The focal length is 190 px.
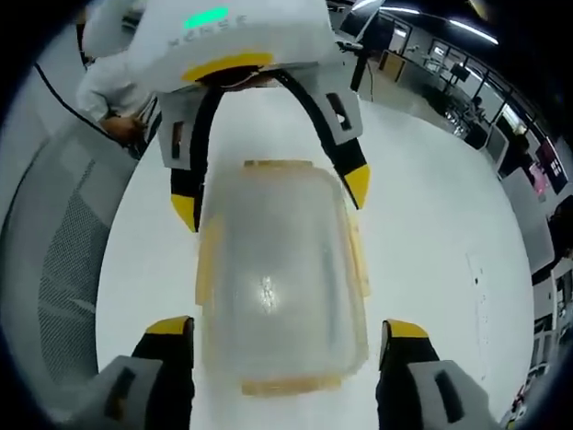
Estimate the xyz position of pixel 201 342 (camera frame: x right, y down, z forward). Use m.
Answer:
(-0.082, 0.123, 0.144)

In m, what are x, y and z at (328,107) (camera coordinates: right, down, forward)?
(0.025, -0.064, 0.100)

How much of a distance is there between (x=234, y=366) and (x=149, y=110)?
2.789 feet

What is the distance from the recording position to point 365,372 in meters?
0.141

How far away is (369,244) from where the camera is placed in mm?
220

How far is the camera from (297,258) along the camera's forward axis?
0.586 ft

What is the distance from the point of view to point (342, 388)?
0.132 metres

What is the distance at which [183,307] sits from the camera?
0.533 ft

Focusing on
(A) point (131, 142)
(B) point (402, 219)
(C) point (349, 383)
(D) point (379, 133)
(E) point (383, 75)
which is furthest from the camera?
(E) point (383, 75)

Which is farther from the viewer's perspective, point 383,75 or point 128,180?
point 383,75

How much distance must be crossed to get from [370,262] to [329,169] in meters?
0.144

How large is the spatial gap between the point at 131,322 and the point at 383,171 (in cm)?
41.8

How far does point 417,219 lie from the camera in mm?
248

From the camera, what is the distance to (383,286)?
0.635 feet

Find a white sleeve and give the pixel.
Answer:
(108, 84)

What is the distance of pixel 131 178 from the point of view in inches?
9.67

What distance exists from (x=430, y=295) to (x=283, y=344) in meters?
0.204
